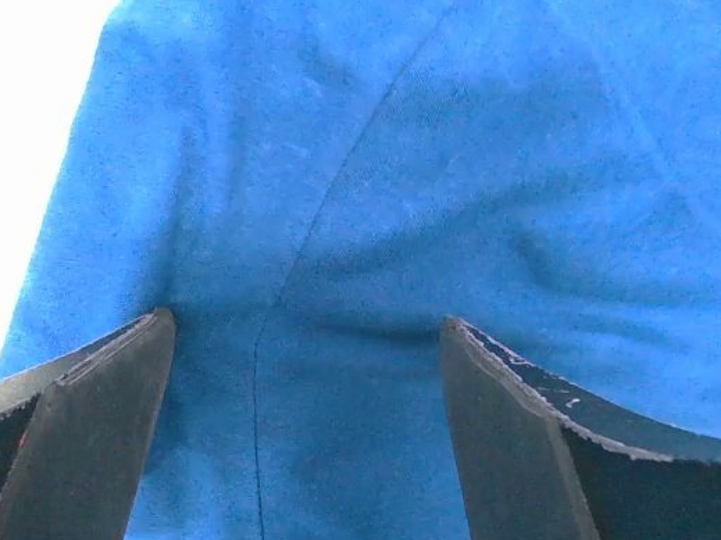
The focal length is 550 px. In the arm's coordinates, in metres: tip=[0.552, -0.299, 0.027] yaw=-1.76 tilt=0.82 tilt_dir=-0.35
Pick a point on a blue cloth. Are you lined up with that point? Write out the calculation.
Blue cloth: pixel (350, 136)
Where the gripper would land, going straight down: (300, 325)
Gap right in the image ≈ 0.013 m
Gap up in the image ≈ 0.050 m
Image right, in the arm's axes = (cos(yaw), sin(yaw)) = (cos(-1.76), sin(-1.76)) = (-0.188, -0.982)
Image up, in the arm's axes = (-sin(yaw), cos(yaw)) = (0.982, -0.188)
Move = gap right × image right + gap up × image up = 0.013 × (-0.188, -0.982) + 0.050 × (0.982, -0.188) = (0.047, -0.022) m
Target = tip + move = (0.552, -0.299) + (0.047, -0.022) = (0.599, -0.321) m
Distance to move = √(0.047² + (-0.022)²) = 0.052 m
Lined up (within 0.02 m)? 0.052 ≥ 0.02, so no
